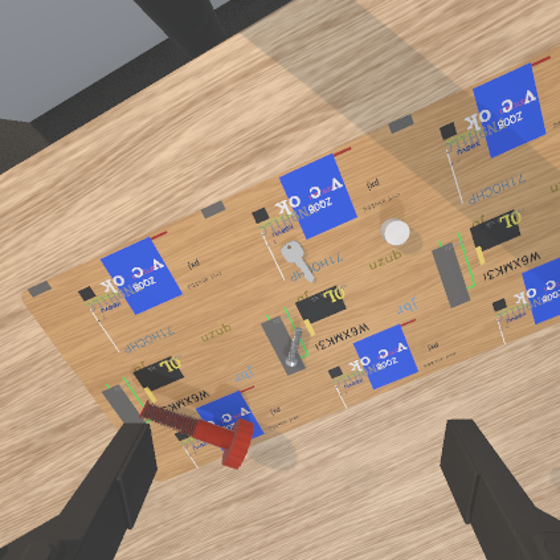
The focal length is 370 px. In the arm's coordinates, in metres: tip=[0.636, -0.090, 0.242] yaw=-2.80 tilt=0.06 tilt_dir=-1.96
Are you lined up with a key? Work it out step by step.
Key: at (297, 257)
Where the gripper would land: (288, 243)
Error right in the image ≈ 0.009 m
Error up in the image ≈ -0.014 m
Image right, in the arm's axes = (cos(yaw), sin(yaw)) = (cos(-2.80), sin(-2.80)) = (-0.942, -0.335)
Image up, in the arm's axes = (-sin(yaw), cos(yaw)) = (0.335, -0.942)
Move = error right * image right + error up * image up = 0.009 * (-0.942, -0.335) + (-0.014) * (0.335, -0.942) = (-0.013, 0.010) m
Target = tip + move = (0.636, -0.090) + (-0.013, 0.010) = (0.623, -0.080) m
Length of the move = sqrt((-0.013)^2 + 0.010^2) = 0.016 m
Lined up (within 0.02 m)? 0.016 < 0.02, so yes
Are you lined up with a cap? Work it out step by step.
Cap: at (395, 232)
Where the gripper would land: (288, 243)
Error right in the image ≈ 0.101 m
Error up in the image ≈ 0.013 m
Image right, in the arm's axes = (cos(yaw), sin(yaw)) = (cos(-2.80), sin(-2.80)) = (-0.942, -0.335)
Image up, in the arm's axes = (-sin(yaw), cos(yaw)) = (0.335, -0.942)
Move = error right * image right + error up * image up = 0.101 * (-0.942, -0.335) + 0.013 * (0.335, -0.942) = (-0.091, -0.046) m
Target = tip + move = (0.636, -0.090) + (-0.091, -0.046) = (0.545, -0.136) m
Length of the move = sqrt((-0.091)^2 + (-0.046)^2) = 0.102 m
Lined up (within 0.02 m)? 0.102 >= 0.02, so no
